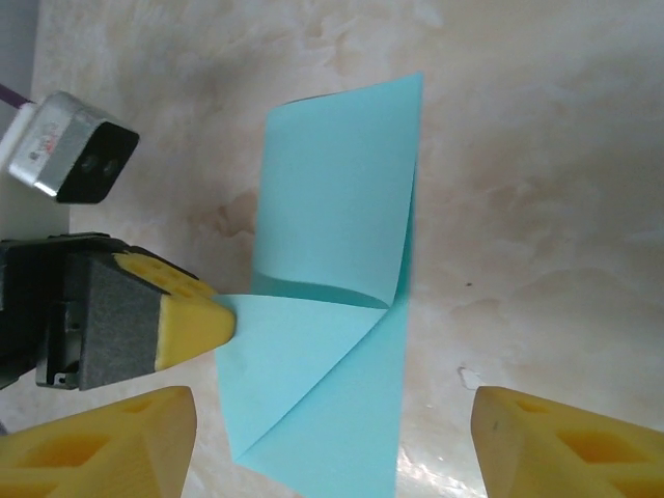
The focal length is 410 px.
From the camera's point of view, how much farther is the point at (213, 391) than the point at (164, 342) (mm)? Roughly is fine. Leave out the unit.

70

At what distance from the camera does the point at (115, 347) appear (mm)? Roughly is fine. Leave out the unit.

175

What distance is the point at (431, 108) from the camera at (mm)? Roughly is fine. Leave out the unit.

167

